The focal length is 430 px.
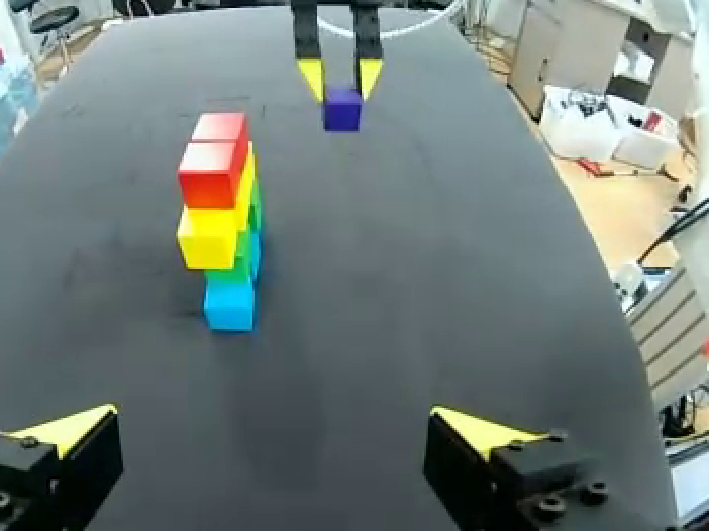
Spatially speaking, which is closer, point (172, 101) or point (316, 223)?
point (316, 223)

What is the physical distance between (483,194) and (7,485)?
0.426 metres

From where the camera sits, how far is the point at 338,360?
0.291m

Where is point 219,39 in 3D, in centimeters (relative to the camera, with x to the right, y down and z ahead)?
(-20.8, -37.6, 60.4)

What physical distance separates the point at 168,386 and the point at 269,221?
0.167m

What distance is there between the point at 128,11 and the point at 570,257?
6.370 ft

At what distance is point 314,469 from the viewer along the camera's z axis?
0.797 ft

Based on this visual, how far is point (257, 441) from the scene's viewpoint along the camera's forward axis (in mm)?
249

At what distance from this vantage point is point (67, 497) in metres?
0.060

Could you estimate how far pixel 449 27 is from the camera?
707mm

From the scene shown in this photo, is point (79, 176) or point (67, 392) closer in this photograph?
point (67, 392)

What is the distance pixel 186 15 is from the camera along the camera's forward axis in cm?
68.3

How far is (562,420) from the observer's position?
275mm

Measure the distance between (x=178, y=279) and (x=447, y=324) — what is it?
0.697ft

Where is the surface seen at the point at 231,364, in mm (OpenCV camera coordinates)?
(-83, 69, 279)

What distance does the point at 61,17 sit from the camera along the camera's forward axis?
1671mm

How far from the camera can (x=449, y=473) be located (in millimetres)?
96

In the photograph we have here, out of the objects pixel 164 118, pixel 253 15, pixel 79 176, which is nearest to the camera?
pixel 79 176

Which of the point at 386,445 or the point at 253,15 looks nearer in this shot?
the point at 386,445

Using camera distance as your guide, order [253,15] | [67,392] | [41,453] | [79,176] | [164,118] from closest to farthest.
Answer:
[41,453]
[67,392]
[79,176]
[164,118]
[253,15]

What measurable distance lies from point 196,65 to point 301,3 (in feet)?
1.007

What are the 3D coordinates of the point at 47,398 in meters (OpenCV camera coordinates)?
(-0.217, 0.100, 0.238)

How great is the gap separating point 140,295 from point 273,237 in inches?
4.76
